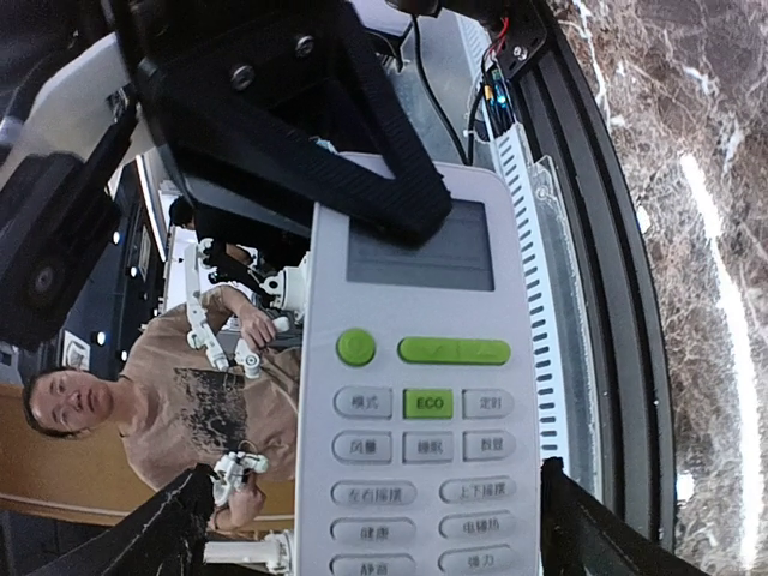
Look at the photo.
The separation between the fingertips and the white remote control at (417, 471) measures 2.2 centimeters.
